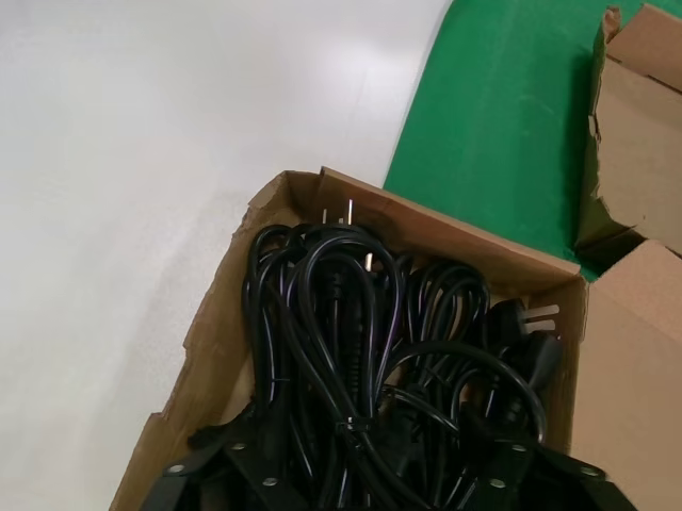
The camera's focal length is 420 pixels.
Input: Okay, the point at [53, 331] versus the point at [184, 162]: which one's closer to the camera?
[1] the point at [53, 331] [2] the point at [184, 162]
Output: 1
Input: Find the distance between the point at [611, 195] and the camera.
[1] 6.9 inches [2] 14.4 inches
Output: 2
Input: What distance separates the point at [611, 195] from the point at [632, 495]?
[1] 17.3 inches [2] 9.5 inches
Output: 2
